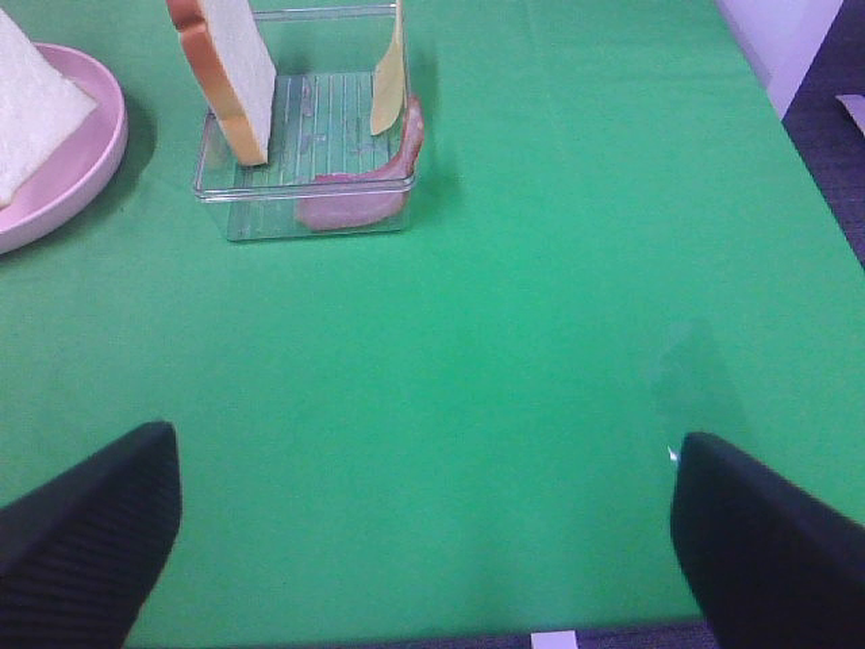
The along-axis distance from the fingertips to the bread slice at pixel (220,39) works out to 34.3 cm.
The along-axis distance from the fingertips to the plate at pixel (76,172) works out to 37.7 cm.
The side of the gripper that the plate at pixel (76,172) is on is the left.
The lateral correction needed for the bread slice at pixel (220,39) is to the left.
